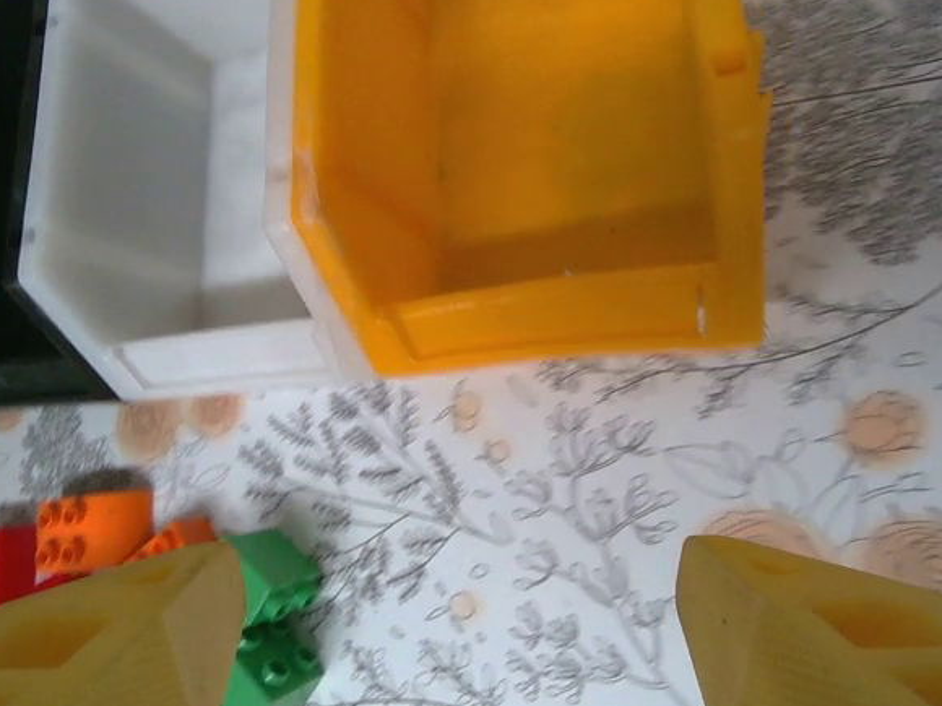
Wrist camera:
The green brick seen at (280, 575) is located 16 cm from the end effector's fingertips.
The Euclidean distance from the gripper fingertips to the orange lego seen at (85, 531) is 25 cm.
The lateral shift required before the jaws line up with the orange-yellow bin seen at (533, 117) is 3 cm to the right.
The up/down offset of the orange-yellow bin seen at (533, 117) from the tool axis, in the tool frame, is 4 cm up.
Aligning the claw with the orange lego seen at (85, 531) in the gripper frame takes 16 cm to the left and 12 cm down.
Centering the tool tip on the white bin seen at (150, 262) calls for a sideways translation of 13 cm to the left.
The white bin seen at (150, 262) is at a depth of 27 cm.
